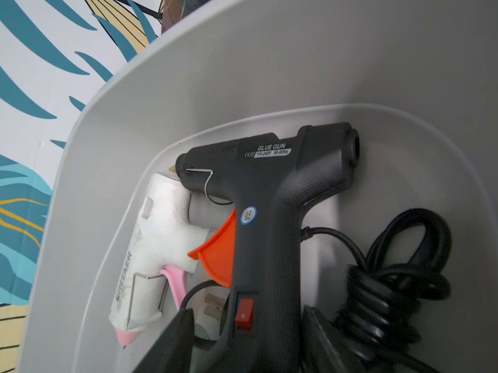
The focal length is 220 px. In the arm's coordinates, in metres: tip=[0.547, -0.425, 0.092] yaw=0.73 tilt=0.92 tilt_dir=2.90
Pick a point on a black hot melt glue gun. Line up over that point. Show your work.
Black hot melt glue gun: pixel (273, 202)
Where the gripper would land: (247, 316)
Offset right in the picture ≈ 0.009 m
Offset up in the picture ≈ 0.049 m
Picture right, in the arm's axes = (cos(yaw), sin(yaw)) = (cos(0.73), sin(0.73)) = (0.745, 0.667)
Picture up, in the arm's axes = (-sin(yaw), cos(yaw)) = (-0.667, 0.745)
Move = offset right · picture right + offset up · picture up = 0.009 · (0.745, 0.667) + 0.049 · (-0.667, 0.745) = (-0.026, 0.043) m
Goal = tip + move = (0.547, -0.425) + (-0.026, 0.043) = (0.521, -0.382) m
Distance to move = √((-0.026)² + 0.043²) = 0.050 m
Lined up before the move (within 0.02 m)? 0.050 ≥ 0.02, so no
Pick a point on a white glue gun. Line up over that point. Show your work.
White glue gun: pixel (158, 242)
Where the gripper would land: (247, 316)
Offset right in the picture ≈ -0.112 m
Offset up in the picture ≈ 0.033 m
Picture right, in the arm's axes = (cos(yaw), sin(yaw)) = (cos(0.73), sin(0.73)) = (0.745, 0.667)
Picture up, in the arm's axes = (-sin(yaw), cos(yaw)) = (-0.667, 0.745)
Move = offset right · picture right + offset up · picture up = -0.112 · (0.745, 0.667) + 0.033 · (-0.667, 0.745) = (-0.105, -0.050) m
Goal = tip + move = (0.547, -0.425) + (-0.105, -0.050) = (0.442, -0.475) m
Distance to move = √((-0.105)² + (-0.050)²) = 0.116 m
Lined up before the move (within 0.02 m)? 0.116 ≥ 0.02, so no
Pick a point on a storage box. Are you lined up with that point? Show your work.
Storage box: pixel (307, 67)
Where the gripper would land: (247, 316)
Offset right in the picture ≈ 0.031 m
Offset up in the picture ≈ 0.114 m
Picture right, in the arm's axes = (cos(yaw), sin(yaw)) = (cos(0.73), sin(0.73)) = (0.745, 0.667)
Picture up, in the arm's axes = (-sin(yaw), cos(yaw)) = (-0.667, 0.745)
Move = offset right · picture right + offset up · picture up = 0.031 · (0.745, 0.667) + 0.114 · (-0.667, 0.745) = (-0.053, 0.106) m
Goal = tip + move = (0.547, -0.425) + (-0.053, 0.106) = (0.494, -0.319) m
Distance to move = √((-0.053)² + 0.106²) = 0.119 m
Lined up (within 0.02 m)? 0.119 ≥ 0.02, so no
